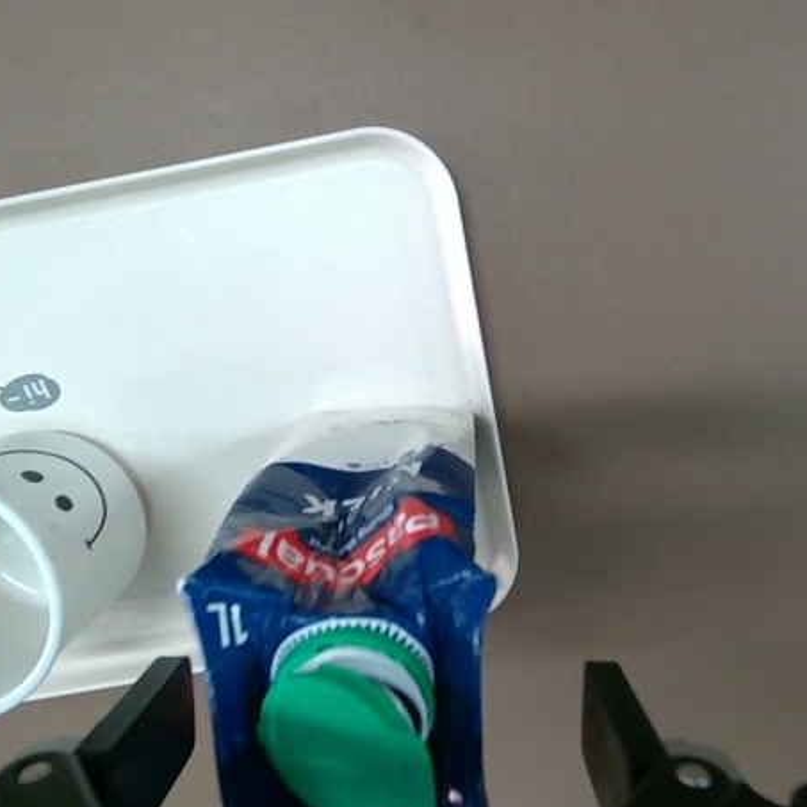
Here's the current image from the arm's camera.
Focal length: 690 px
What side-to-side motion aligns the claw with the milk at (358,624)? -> 0.005 meters left.
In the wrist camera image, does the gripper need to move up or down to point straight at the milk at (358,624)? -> Up.
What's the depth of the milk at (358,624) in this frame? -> ~0.126 meters.
